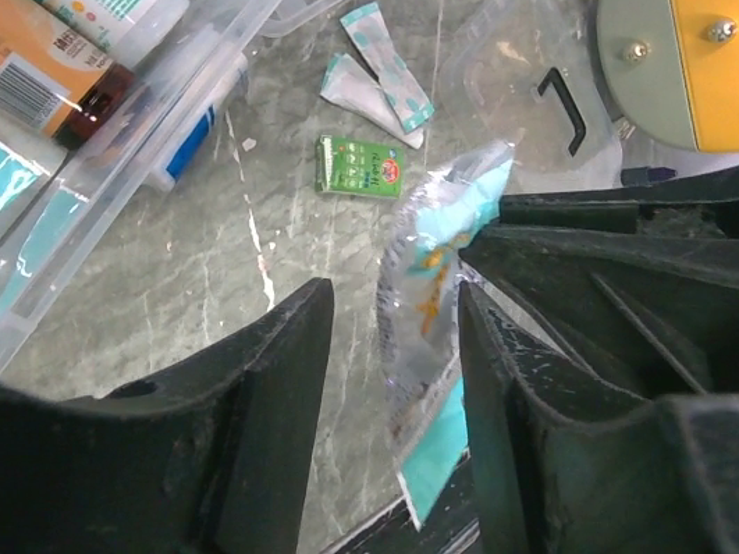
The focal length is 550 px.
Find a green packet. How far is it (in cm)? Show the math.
Pixel: (351, 166)
Edges: (356, 193), (361, 142)
Size in pixels = √((361 − 356)² + (193 − 142)²) = 51 px
Actual size ≈ 3.2 cm
Depth = focal length × actual size ÷ size in pixels = 550 × 3.2 ÷ 51 = 34.5 cm
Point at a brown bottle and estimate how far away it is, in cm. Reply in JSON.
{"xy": [38, 68], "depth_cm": 20.6}
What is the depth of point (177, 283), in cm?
28.4
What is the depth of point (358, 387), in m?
0.361
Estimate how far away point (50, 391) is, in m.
0.244
